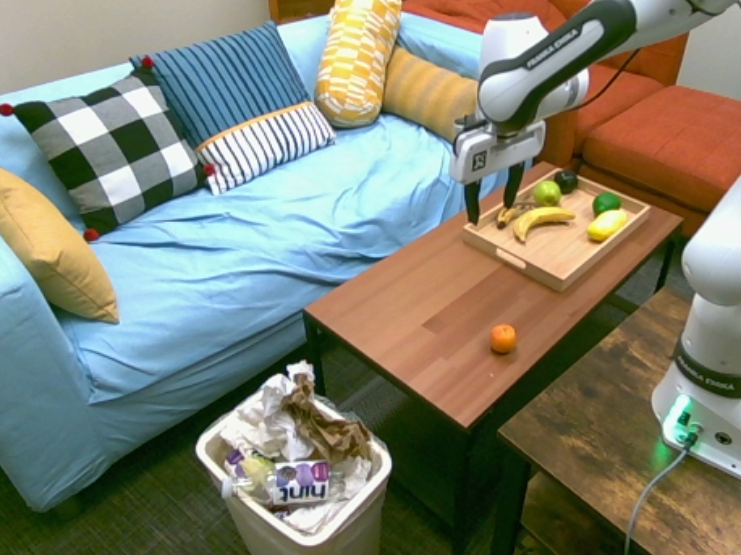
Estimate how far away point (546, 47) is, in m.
0.817
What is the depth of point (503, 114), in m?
0.882
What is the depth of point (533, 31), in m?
0.944
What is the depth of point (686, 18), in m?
0.751
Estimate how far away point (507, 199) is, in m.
1.174
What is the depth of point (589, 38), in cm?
77.9
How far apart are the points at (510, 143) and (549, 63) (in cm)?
26.8
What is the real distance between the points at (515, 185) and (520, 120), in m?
0.279
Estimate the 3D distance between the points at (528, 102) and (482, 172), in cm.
21.8
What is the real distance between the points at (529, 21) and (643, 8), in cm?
23.2
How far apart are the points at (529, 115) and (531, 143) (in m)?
0.245
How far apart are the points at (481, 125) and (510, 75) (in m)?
0.174
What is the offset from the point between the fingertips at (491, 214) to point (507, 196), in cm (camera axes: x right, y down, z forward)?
3.1, -3.3, 1.2
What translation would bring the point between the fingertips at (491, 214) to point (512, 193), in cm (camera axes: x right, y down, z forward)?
3.8, -3.8, -0.1
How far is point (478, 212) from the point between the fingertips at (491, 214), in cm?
5.4
